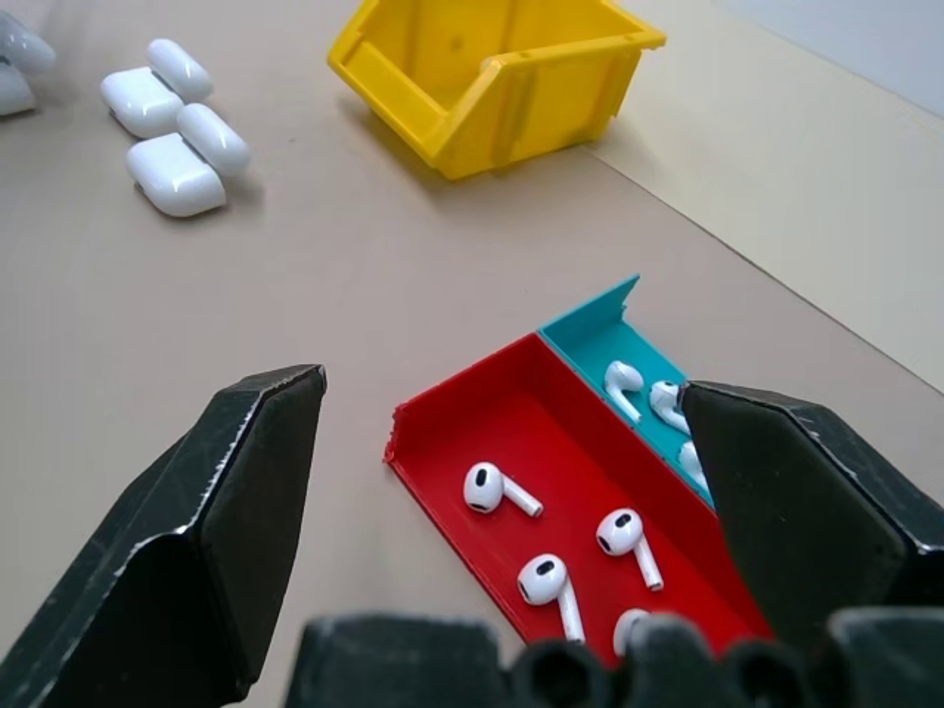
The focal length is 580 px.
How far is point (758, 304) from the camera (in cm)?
33.2
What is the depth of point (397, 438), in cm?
22.3
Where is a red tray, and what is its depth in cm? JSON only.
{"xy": [516, 412], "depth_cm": 25.6}
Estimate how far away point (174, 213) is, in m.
0.294
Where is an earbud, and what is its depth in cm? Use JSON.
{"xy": [487, 486], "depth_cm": 22.1}
